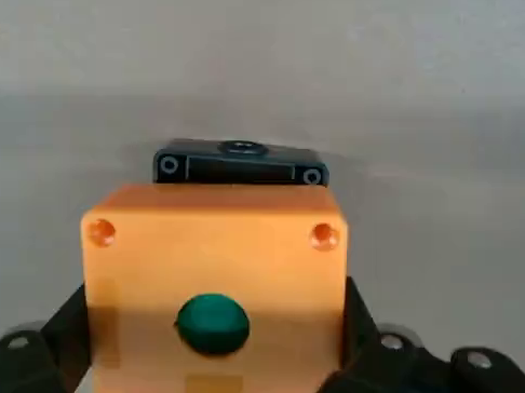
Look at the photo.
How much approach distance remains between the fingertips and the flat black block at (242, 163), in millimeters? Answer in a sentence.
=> For the fingertips to be even with the flat black block at (242, 163), the arm must advance 15 millimeters.
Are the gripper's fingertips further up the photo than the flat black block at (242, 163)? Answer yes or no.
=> No.
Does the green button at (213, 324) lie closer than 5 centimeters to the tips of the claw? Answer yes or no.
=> Yes.
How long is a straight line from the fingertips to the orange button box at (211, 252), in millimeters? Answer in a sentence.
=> From the fingertips, the distance to the orange button box at (211, 252) comes to 40 millimeters.
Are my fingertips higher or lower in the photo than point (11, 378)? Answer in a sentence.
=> The fingertips are higher in the photo.
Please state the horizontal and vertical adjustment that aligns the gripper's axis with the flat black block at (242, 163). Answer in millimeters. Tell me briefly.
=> It's 7 millimeters right and 44 millimeters up.
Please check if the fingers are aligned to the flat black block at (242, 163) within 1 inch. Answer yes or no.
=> No.
